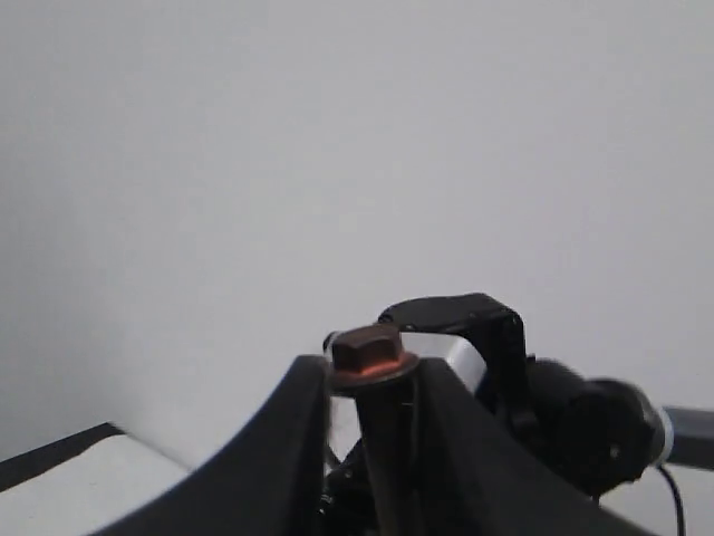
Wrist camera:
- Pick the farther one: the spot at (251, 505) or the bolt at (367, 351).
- The bolt at (367, 351).
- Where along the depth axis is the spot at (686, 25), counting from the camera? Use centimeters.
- 52.2 cm.
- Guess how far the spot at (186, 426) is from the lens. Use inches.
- 31.8 in.
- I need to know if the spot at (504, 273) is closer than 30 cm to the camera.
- No.
